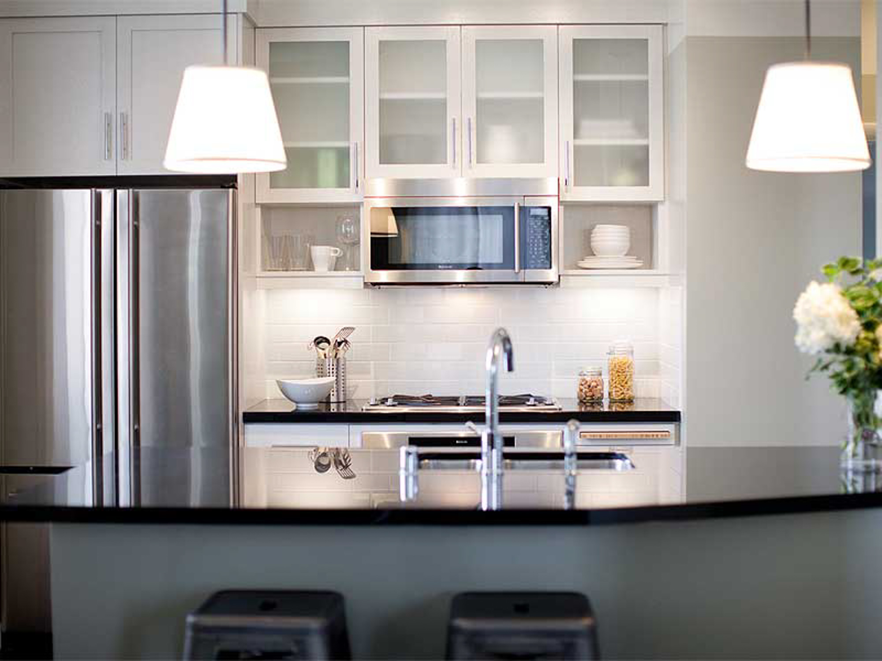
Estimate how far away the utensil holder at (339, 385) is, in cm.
473.8
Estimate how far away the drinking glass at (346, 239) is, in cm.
477.7
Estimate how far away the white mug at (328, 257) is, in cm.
471.1
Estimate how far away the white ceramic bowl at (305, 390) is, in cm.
455.9
